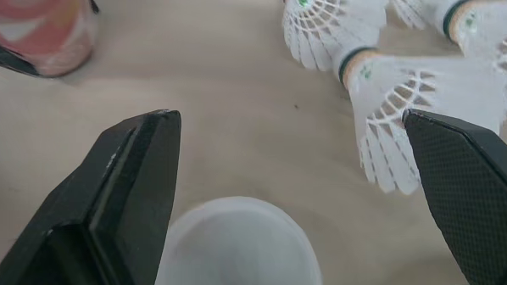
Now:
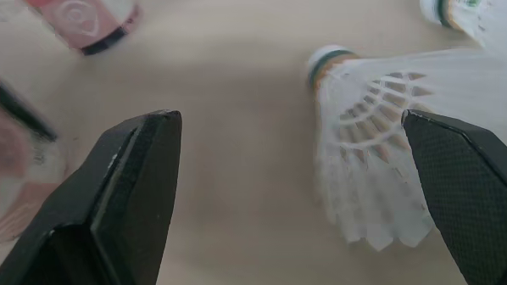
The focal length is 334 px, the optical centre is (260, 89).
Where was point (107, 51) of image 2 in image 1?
out of view
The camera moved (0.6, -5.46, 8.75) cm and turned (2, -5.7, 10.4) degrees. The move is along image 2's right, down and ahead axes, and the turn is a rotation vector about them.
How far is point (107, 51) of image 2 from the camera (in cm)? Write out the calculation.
Match in image 1: out of view, so can't triangulate
Depth ~ 26.8 cm
